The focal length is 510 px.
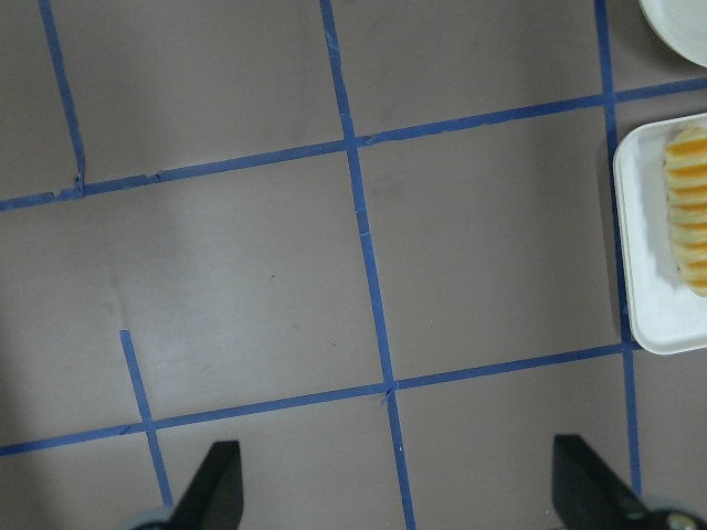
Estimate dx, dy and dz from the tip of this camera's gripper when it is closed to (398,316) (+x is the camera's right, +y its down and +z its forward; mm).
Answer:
(26, -7, 337)

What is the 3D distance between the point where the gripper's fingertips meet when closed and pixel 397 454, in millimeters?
388

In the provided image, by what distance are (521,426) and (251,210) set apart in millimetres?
345

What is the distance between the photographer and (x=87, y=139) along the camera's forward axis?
1.521 ft

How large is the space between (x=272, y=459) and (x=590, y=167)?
16.65 inches

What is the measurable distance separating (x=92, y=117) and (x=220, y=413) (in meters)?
0.30

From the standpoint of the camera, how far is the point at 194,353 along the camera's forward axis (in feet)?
1.64

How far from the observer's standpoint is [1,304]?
1.603ft

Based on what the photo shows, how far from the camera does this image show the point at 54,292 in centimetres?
48.7

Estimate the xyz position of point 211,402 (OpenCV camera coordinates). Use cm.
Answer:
(-14.8, 14.1, 51.0)

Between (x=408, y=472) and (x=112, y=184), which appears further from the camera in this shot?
(x=408, y=472)

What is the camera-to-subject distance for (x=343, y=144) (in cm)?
46.8

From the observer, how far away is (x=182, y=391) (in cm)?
50.7

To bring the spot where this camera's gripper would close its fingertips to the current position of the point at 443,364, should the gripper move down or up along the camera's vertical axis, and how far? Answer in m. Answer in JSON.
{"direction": "down", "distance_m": 0.042}

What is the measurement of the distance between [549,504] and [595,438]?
0.09 metres

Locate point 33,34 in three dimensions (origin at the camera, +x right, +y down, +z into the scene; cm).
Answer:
(-28.9, -20.1, 44.8)

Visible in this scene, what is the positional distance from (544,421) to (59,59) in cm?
57.3

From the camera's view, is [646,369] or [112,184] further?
[646,369]

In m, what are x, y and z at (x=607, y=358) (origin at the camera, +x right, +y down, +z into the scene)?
(0.245, 0.096, 0.507)

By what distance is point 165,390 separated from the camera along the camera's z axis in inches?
19.94

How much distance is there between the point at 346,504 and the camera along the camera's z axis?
53.1 cm

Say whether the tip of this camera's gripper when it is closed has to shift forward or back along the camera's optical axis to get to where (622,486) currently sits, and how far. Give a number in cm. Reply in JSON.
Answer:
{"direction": "back", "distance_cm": 4.4}

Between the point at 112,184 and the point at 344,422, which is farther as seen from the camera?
the point at 344,422

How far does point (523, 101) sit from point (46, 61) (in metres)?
0.43

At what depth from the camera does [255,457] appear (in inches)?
20.50
